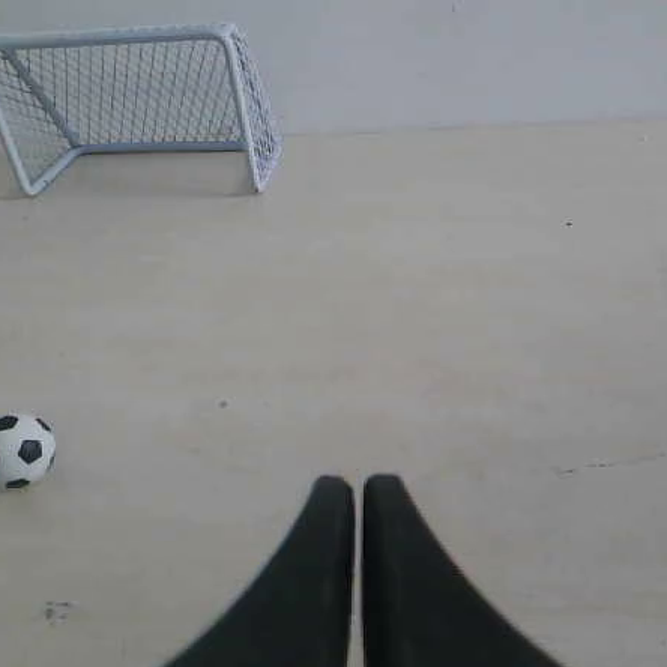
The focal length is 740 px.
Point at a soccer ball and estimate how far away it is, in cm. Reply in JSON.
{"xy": [15, 446], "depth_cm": 33.5}
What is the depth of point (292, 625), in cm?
7.5
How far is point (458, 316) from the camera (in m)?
0.444
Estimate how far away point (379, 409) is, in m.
0.382
